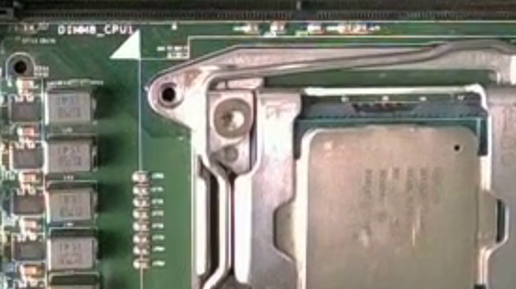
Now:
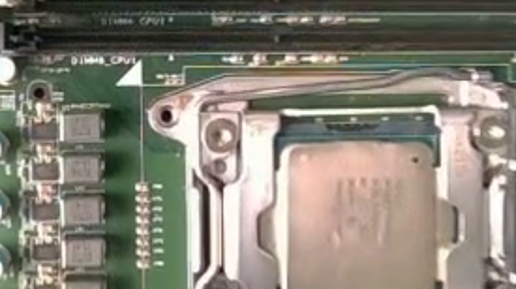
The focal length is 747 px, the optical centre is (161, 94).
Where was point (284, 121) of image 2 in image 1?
[305, 101]
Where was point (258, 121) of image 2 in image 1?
[275, 101]
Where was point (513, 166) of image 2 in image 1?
out of view
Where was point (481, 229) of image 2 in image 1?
out of view
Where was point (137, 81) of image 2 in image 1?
[135, 54]
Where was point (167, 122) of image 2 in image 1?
[170, 102]
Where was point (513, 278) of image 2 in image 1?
out of view
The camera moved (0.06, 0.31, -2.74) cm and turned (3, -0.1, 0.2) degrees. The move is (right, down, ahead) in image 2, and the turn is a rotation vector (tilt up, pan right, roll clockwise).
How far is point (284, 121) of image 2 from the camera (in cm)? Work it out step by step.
Match in image 1: (305, 101)
Lens distortion: small
With the camera's turn undone = (305, 101) rotated by (-3, 0.1, -0.2) degrees = (307, 140)
Parallax in x = 307 - 284 = 23 px
Pixels from centre = 307 - 161 = 146 px
Depth = (focal length × move right - pixels from centre × move ahead) / parallax = (747 × 0.06 - 146 × (-2.74)) / 23 = (44.82 - (-400.04)) / 23 = 444.86 / 23 = 19.3 cm
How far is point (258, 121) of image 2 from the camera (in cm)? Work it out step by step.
Match in image 1: (275, 101)
Lens distortion: small
With the camera's turn undone = (275, 101) rotated by (-3, 0.1, -0.2) degrees = (277, 140)
Parallax in x = 277 - 258 = 19 px
Pixels from centre = 277 - 161 = 116 px
Depth = (focal length × move right - pixels from centre × move ahead) / parallax = (747 × 0.06 - 116 × (-2.74)) / 19 = (44.82 - (-317.84)) / 19 = 362.66 / 19 = 19.1 cm
